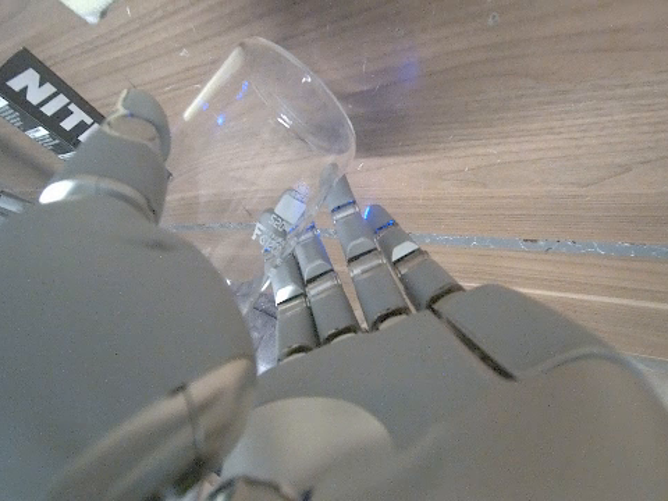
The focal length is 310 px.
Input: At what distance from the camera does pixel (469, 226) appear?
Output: It's roughly 0.285 m from the lens.
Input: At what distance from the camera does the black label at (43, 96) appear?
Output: It's roughly 0.265 m from the lens.
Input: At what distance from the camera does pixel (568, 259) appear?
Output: It's roughly 0.283 m from the lens.
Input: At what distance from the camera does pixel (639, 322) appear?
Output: It's roughly 0.336 m from the lens.
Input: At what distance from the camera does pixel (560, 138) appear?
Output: It's roughly 0.189 m from the lens.
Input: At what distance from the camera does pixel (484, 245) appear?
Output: It's roughly 0.302 m from the lens.
